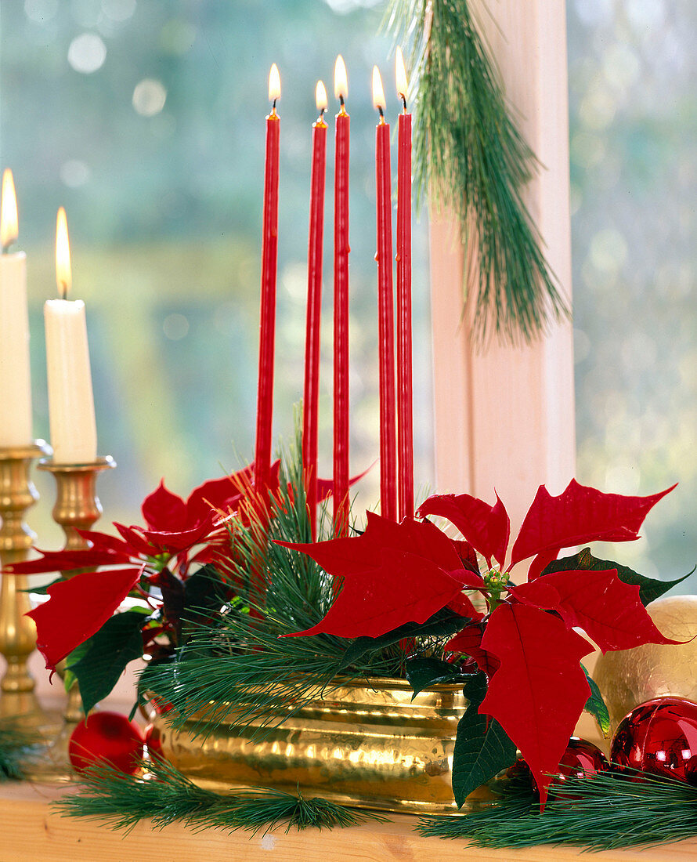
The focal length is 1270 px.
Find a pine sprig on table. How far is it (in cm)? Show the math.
Location: (196, 804)
Edges: (56, 802), (381, 817)
Span in pixels = √((381 - 56)² + (817 - 802)²) = 325 px
Actual span ≈ 17.6 cm
Distance from the camera = focal length · actual span / span in pixels = 1270 · 17.6 / 325 = 68.8 cm
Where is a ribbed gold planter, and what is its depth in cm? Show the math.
Location: (336, 749)
Edges: (165, 755), (453, 744)
Span in pixels = √((453 - 165)² + (755 - 744)²) = 288 px
Actual span ≈ 15.1 cm
Distance from the camera = focal length · actual span / span in pixels = 1270 · 15.1 / 288 = 66.6 cm
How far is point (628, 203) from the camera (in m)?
0.870
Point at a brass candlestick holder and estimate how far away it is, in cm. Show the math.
Location: (74, 519)
Edges: (60, 778), (78, 465)
Span in pixels = √((78 - 60)² + (778 - 465)²) = 314 px
Actual span ≈ 20.8 cm
Distance from the camera = focal length · actual span / span in pixels = 1270 · 20.8 / 314 = 84.1 cm
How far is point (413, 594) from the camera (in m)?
0.631
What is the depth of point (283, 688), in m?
0.676
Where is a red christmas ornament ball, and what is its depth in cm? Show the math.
Location: (568, 766)
Edges: (508, 776), (604, 756)
Span in pixels = √((604 - 508)² + (776 - 756)²) = 98 px
Actual span ≈ 5.1 cm
Distance from the camera = focal length · actual span / span in pixels = 1270 · 5.1 / 98 = 66.1 cm
